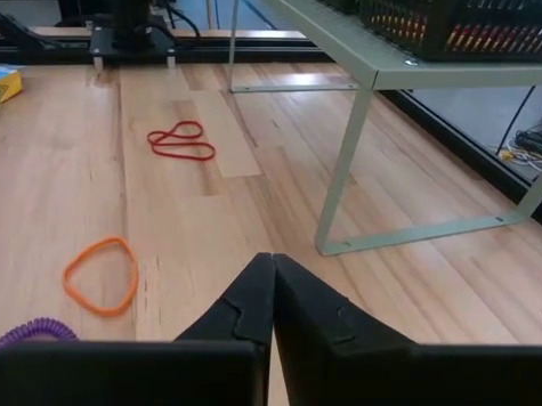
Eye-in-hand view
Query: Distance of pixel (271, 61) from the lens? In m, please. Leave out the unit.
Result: 0.638
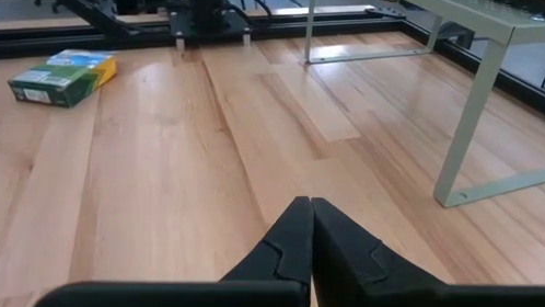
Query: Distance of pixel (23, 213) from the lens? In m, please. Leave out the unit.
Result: 0.280
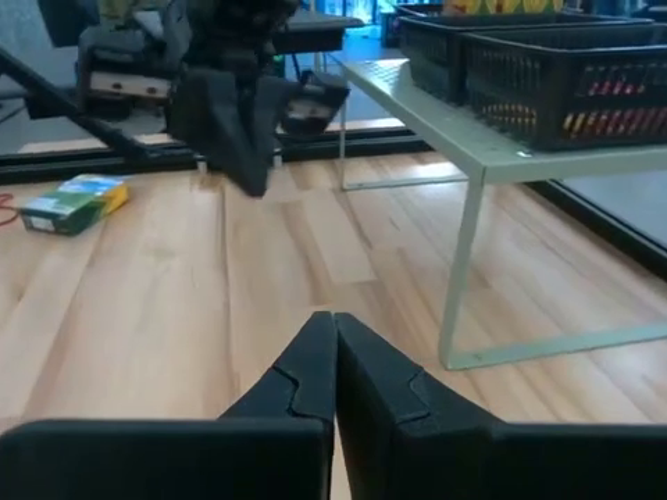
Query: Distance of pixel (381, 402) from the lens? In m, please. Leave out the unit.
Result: 0.064
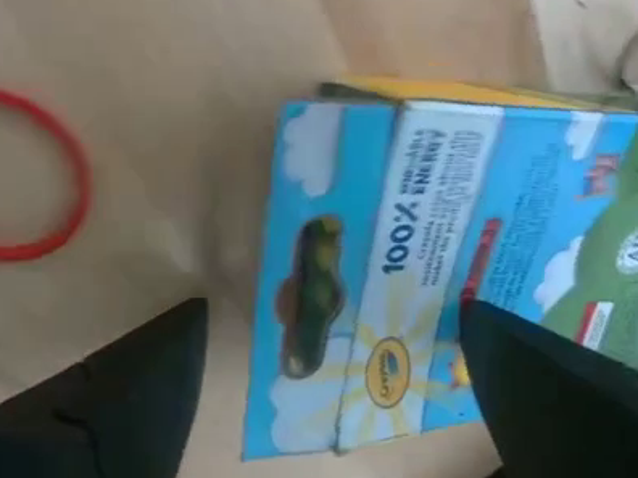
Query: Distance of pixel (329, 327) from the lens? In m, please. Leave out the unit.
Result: 0.095
